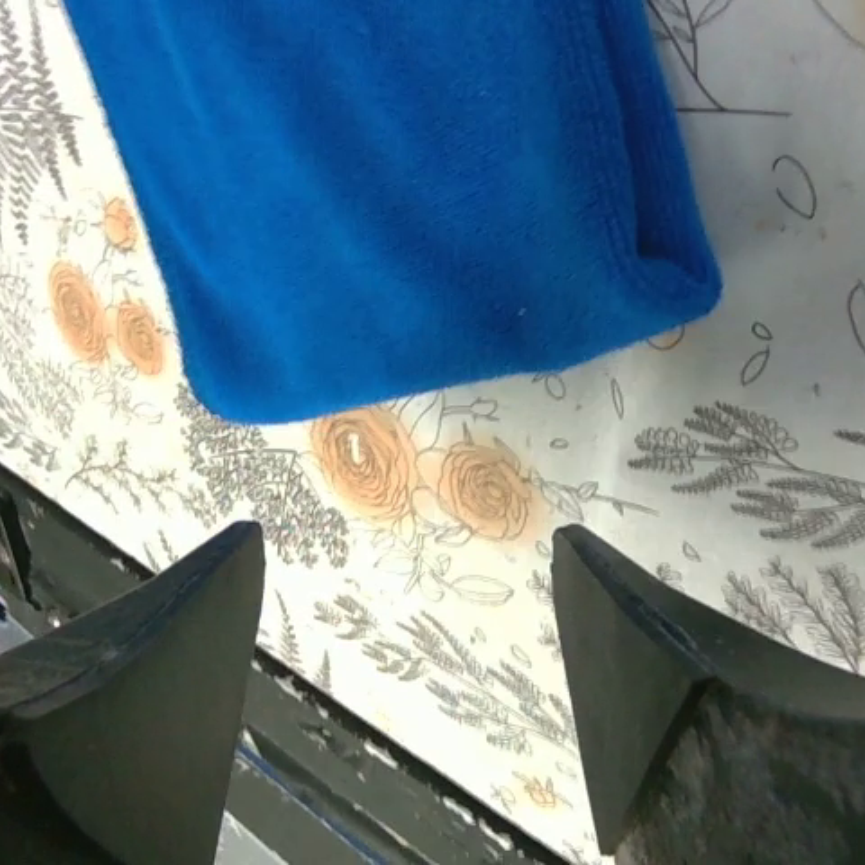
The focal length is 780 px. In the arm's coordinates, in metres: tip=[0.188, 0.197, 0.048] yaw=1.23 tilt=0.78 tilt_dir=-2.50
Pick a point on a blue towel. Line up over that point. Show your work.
Blue towel: pixel (406, 157)
Where the gripper would land: (532, 446)
Gap right in the picture ~ -0.027 m
Gap up in the picture ~ 0.062 m
Picture right, in the arm's axes = (cos(yaw), sin(yaw)) = (cos(1.23), sin(1.23)) = (0.334, 0.942)
Picture up, in the arm's axes = (-sin(yaw), cos(yaw)) = (-0.942, 0.334)
Move = gap right * picture right + gap up * picture up = -0.027 * (0.334, 0.942) + 0.062 * (-0.942, 0.334) = (-0.067, -0.005) m
Target = tip + move = (0.188, 0.197) + (-0.067, -0.005) = (0.121, 0.192) m
Distance to move = sqrt((-0.067)**2 + (-0.005)**2) = 0.067 m
Lined up before moving (within 0.02 m)? 0.067 >= 0.02, so no
